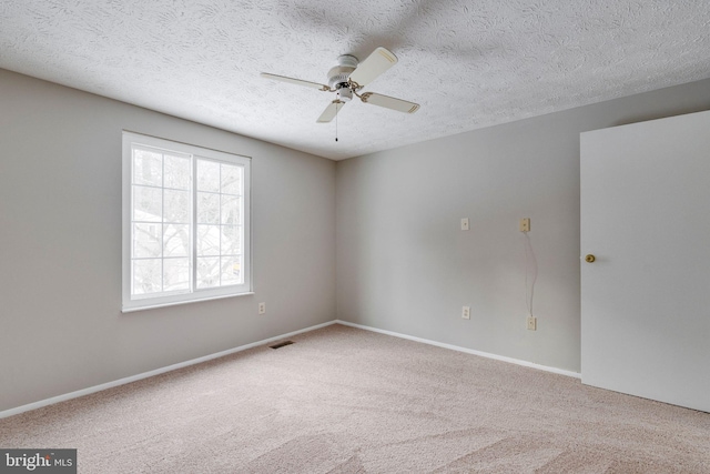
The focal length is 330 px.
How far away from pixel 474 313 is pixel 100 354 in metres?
3.31

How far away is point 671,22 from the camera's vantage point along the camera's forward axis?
1.72 meters

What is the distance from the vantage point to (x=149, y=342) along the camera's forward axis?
2.83 meters

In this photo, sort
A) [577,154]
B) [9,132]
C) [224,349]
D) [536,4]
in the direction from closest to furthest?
[536,4]
[9,132]
[577,154]
[224,349]

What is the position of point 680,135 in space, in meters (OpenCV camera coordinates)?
(2.28, -0.71, 2.31)

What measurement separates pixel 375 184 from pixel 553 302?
2344 mm

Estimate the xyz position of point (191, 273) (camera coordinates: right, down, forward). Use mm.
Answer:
(-1580, 353, 3191)

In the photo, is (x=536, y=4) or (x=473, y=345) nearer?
(x=536, y=4)

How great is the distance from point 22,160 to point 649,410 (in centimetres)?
458

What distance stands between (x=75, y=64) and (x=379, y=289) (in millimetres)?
3439

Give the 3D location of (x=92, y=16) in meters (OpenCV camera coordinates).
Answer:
(-1.31, -1.10, 1.65)

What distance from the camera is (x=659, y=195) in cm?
238

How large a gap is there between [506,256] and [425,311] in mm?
1090

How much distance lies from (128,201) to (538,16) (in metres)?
3.12

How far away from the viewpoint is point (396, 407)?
2295 millimetres

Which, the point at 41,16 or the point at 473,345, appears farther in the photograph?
the point at 473,345

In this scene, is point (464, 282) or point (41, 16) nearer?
point (41, 16)

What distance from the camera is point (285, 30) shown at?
5.86ft

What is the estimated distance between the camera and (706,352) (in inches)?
87.2

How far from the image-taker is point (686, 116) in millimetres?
2293

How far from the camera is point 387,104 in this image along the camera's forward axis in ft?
7.05

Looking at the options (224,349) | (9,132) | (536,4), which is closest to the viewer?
(536,4)

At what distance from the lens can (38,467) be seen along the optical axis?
174 centimetres
